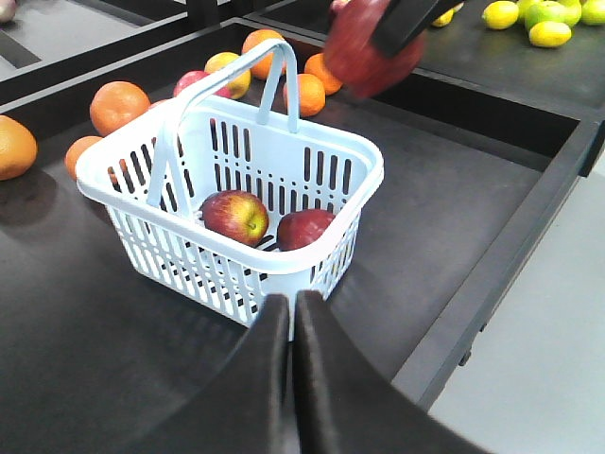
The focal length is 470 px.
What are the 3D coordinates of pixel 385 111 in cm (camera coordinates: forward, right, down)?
(82.3, 17.9, -17.3)

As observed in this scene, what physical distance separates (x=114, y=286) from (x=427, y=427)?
1.714 ft

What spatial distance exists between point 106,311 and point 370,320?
0.28 metres

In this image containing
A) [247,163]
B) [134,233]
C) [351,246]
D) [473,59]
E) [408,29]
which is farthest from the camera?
[473,59]

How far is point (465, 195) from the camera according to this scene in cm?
63.4

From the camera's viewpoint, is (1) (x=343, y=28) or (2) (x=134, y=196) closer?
(1) (x=343, y=28)

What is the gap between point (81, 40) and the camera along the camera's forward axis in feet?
3.59

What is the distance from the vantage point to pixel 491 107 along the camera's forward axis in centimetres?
71.6

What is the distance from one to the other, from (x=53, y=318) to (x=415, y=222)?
1.442 ft

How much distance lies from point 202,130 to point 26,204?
283mm

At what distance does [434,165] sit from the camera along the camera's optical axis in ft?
2.27

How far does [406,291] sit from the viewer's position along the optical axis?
0.52 meters

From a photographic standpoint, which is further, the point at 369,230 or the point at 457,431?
the point at 369,230

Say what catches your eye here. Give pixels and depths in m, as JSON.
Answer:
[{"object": "pale blue-white basket", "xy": [143, 228], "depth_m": 0.445}]

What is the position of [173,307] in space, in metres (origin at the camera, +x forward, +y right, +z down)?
(0.510, -0.122, 0.109)

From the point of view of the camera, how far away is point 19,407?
0.43 m

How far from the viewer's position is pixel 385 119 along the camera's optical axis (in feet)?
2.62

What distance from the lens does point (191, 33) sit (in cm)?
102.9
